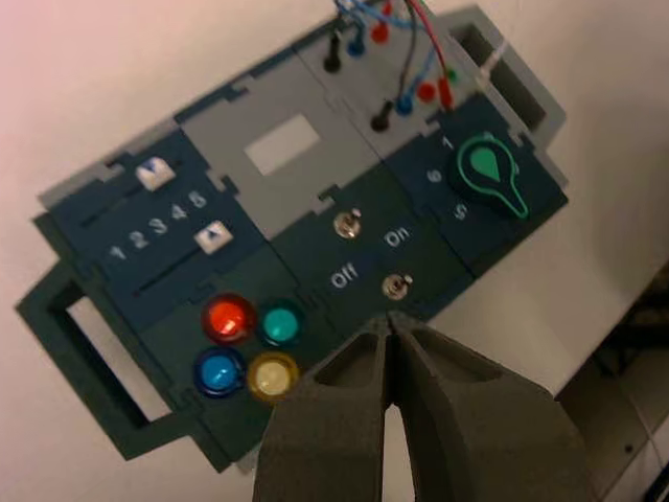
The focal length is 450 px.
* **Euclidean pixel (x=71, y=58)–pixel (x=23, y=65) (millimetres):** 38
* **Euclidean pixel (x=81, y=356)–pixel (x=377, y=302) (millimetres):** 188
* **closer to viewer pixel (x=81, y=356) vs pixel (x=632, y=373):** pixel (x=81, y=356)
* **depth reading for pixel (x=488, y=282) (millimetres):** 406
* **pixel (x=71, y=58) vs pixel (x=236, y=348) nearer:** pixel (x=236, y=348)
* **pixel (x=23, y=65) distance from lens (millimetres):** 400
